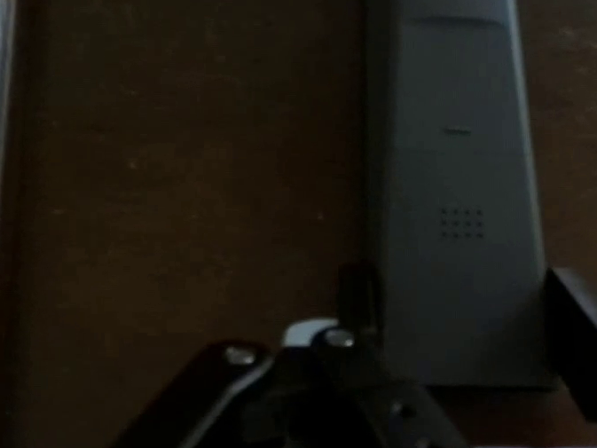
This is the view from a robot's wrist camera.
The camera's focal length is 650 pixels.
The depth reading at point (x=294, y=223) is 18.3 centimeters.
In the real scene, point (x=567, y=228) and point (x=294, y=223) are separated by 7.8 centimeters, point to point.
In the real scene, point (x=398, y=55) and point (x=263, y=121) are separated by 4.4 centimeters, point to point.
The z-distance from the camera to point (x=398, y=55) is 17.7 centimeters.
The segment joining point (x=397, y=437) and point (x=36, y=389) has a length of 11.5 centimeters.
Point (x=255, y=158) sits 18.9 centimeters from the camera.
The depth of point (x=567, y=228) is 18.1 centimeters.
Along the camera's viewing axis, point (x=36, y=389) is 17.0 centimeters out.
